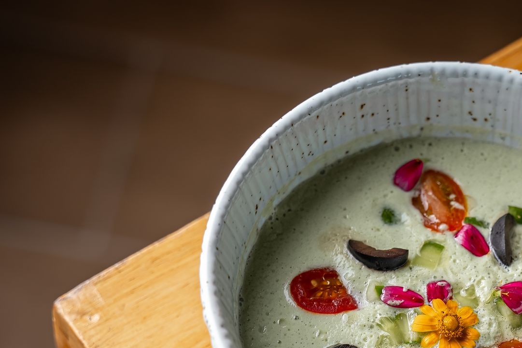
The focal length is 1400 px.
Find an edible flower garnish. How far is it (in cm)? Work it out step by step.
Position in the image: (446, 327)
Edge pixels: (415, 318), (478, 336)
Apparent span = √((478 - 415)² + (336 - 318)²) = 66 px
Real span ≈ 2.0 cm
Depth = focal length · real span / apparent span = 1400 · 2.0 / 66 = 42.4 cm
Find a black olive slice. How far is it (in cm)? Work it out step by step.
Position in the image: (378, 256)
Edge pixels: (346, 247), (406, 262)
Apparent span = √((406 - 346)² + (262 - 247)²) = 62 px
Real span ≈ 1.9 cm
Depth = focal length · real span / apparent span = 1400 · 1.9 / 62 = 42.9 cm
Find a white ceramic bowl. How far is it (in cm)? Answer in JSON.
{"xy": [489, 121], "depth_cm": 45.7}
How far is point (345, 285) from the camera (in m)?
0.435
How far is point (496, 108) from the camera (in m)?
0.453
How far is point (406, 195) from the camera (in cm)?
45.7
